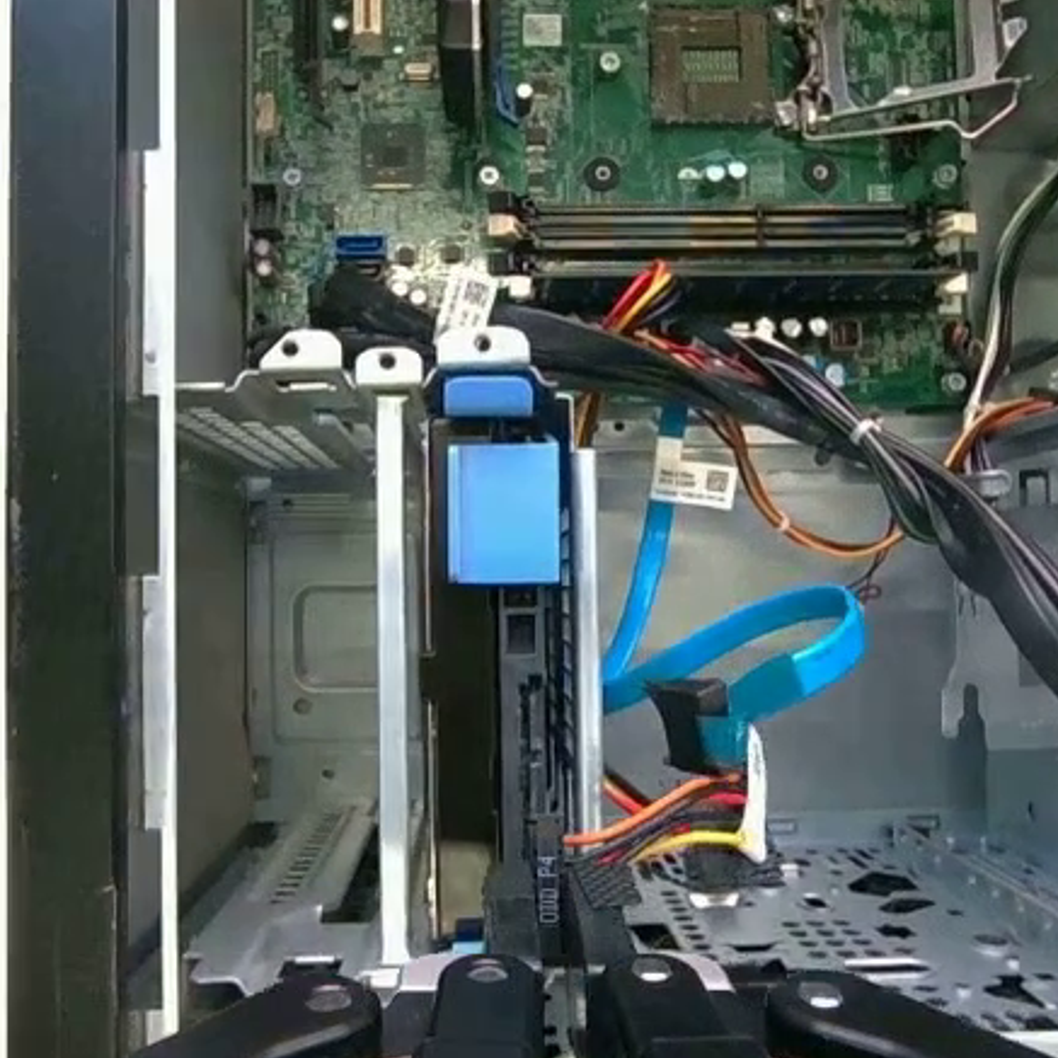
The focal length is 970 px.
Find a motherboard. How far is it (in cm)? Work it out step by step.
Pixel: (553, 117)
Edge pixels: (253, 177), (962, 177)
Size in pixels = 962 - 253 = 709 px
Actual size ≈ 24.3 cm
Distance = focal length * actual size / size in pixels = 970 * 24.3 / 709 = 33.2 cm
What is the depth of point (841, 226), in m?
0.318
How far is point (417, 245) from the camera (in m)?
0.325
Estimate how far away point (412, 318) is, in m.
0.259
